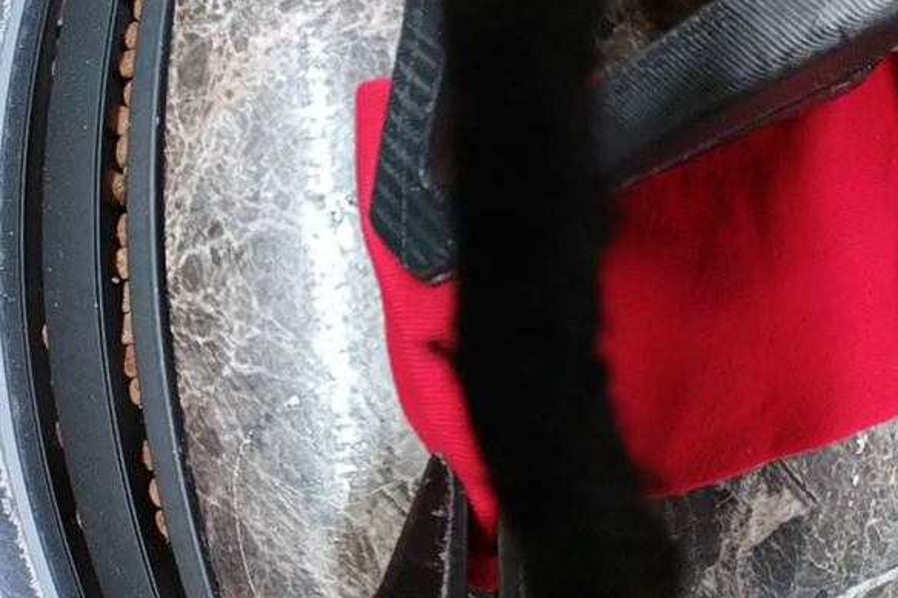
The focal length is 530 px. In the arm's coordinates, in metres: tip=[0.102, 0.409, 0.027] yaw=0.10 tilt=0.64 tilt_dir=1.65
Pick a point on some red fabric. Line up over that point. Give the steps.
Red fabric: at (794, 289)
Spot straight below the gripper: (482, 451)
Gap right in the image: about 0.062 m
Gap up in the image: about 0.030 m
Image right, in the arm's axes = (cos(yaw), sin(yaw)) = (cos(0.10), sin(0.10)) = (0.995, 0.100)
Image up, in the arm's axes = (-sin(yaw), cos(yaw)) = (-0.100, 0.995)
Move = gap right * image right + gap up * image up = 0.062 * (0.995, 0.100) + 0.030 * (-0.100, 0.995) = (0.059, 0.036) m
New position = tip + move = (0.102, 0.409) + (0.059, 0.036) = (0.161, 0.445) m
Length of the move = sqrt(0.059^2 + 0.036^2) = 0.069 m
Lined up already (within 0.02 m)? 0.069 >= 0.02, so no
